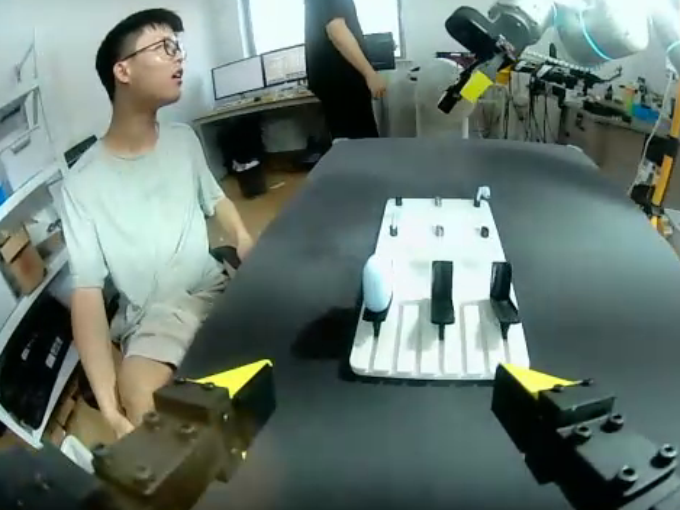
Q: Report the depth difference of point column 402, row 202 with respect to point column 440, row 357.
A) 21.4 cm
B) 30.1 cm
A: A) 21.4 cm
Q: Does point column 344, row 349 appear closer to the camera than point column 360, row 141 in this picture?
A) Yes
B) No
A: A) Yes
Q: In this picture, how far from the camera is point column 393, row 9?
A) 350.0 cm
B) 202.8 cm
A: B) 202.8 cm
